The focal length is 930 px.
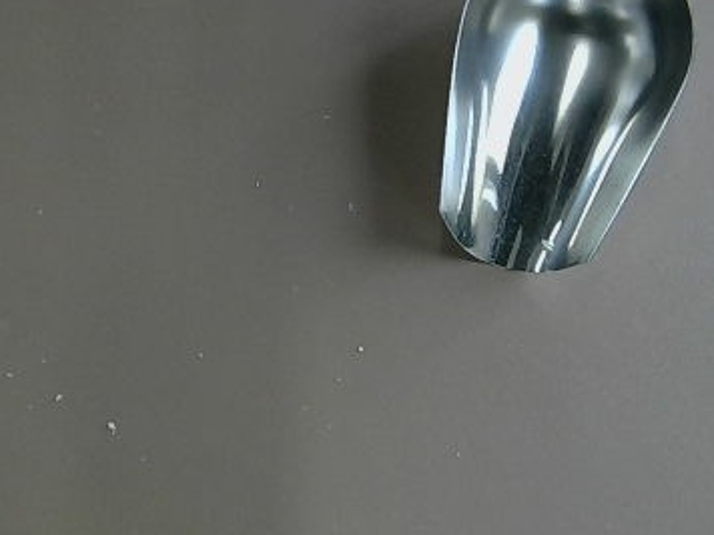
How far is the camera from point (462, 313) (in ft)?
1.35

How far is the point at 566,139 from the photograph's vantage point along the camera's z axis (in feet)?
1.28

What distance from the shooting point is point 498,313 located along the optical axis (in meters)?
0.41

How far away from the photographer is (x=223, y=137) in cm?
42.1

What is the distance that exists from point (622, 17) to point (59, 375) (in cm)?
29.0

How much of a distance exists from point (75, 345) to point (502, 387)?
189 millimetres

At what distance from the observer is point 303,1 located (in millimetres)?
423

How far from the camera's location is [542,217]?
0.39 meters

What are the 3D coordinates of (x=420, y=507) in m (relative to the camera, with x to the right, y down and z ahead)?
(0.027, 0.102, 0.406)

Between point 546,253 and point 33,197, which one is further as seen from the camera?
point 33,197

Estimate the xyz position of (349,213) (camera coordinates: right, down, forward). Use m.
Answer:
(-0.003, -0.024, 0.415)

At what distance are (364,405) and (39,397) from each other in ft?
0.47

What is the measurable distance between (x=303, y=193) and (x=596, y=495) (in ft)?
0.60

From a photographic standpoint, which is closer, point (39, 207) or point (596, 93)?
point (596, 93)

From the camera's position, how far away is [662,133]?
0.41m

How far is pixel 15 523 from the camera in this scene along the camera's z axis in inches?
16.30

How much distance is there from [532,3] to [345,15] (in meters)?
0.09

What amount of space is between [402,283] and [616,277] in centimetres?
9.5

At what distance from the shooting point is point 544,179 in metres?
0.39

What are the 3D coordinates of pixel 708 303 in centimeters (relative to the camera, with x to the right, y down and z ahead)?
(15.4, 1.6, 40.5)
